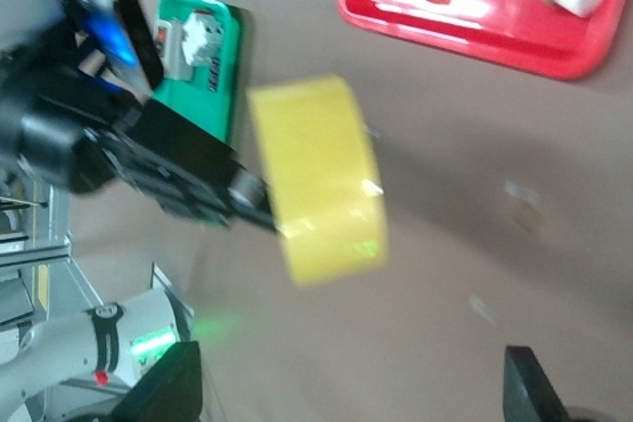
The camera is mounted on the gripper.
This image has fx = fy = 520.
Give the up/down error between the gripper's forward axis and the red tray at <484, 16>, measured in the wrist camera view. Answer in cm. Digits only. Positive means down. -16.7
I want to know how far the red tray at <484, 16> is from the camera. Answer in cm. Digits only. 50.0
From the wrist camera, does the red tray at <484, 16> show up left or right of the gripper? right
